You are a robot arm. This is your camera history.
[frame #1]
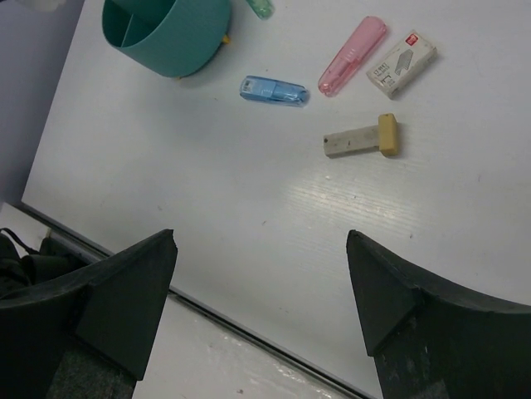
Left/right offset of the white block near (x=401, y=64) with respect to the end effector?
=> right: 0.119 m
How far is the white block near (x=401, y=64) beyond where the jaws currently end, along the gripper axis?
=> roughly 0.194 m
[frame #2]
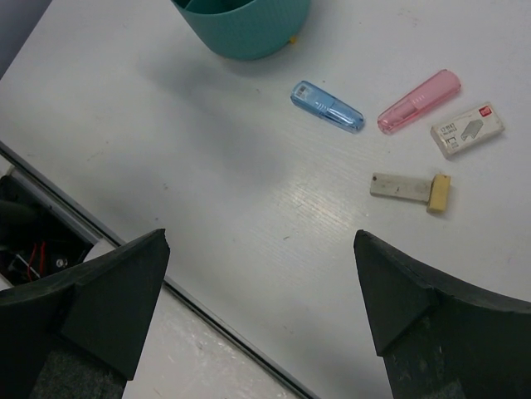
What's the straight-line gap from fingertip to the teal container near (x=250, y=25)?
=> roughly 0.258 m
